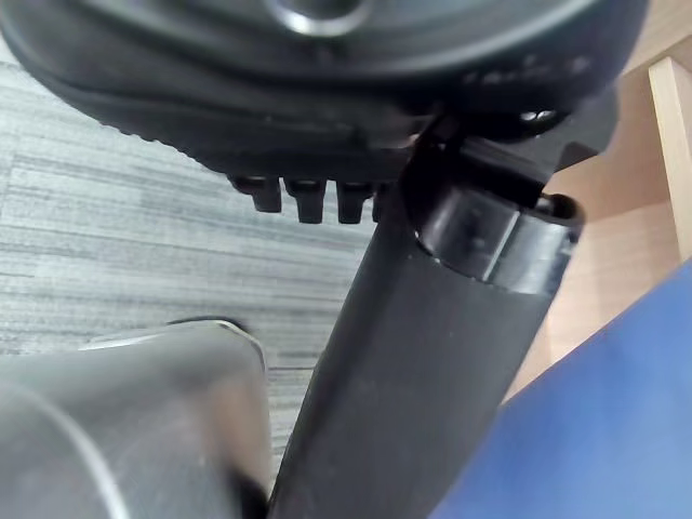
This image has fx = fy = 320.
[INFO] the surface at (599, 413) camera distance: 14.2 centimeters
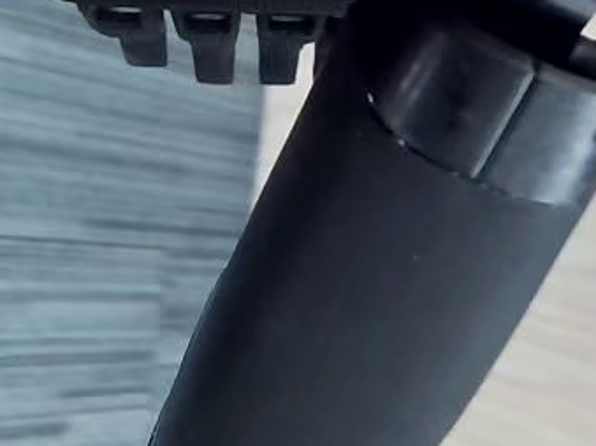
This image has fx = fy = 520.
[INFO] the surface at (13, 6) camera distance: 55.2 centimeters
